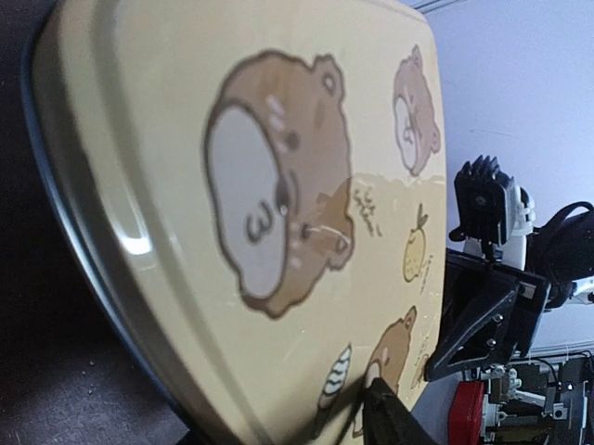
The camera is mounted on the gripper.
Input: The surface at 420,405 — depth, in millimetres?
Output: around 485 mm
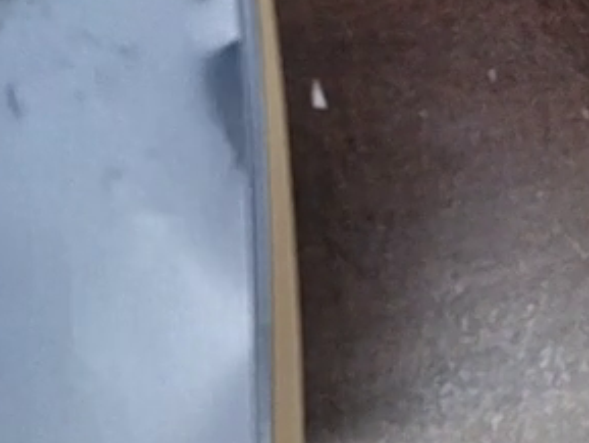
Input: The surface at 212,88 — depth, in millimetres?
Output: around 102 mm
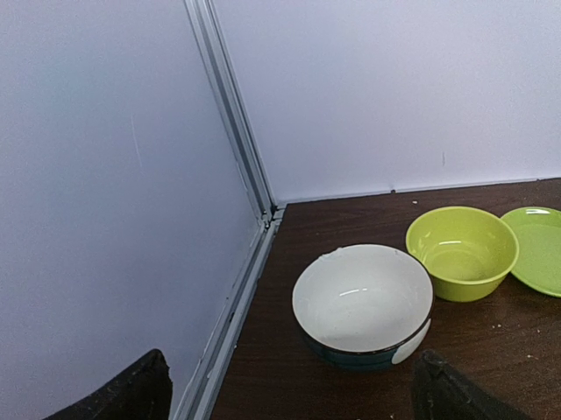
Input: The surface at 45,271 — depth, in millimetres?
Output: around 155 mm
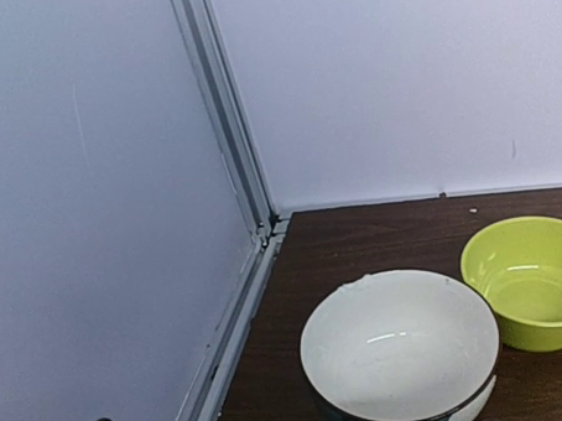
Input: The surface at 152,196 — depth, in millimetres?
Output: around 338 mm
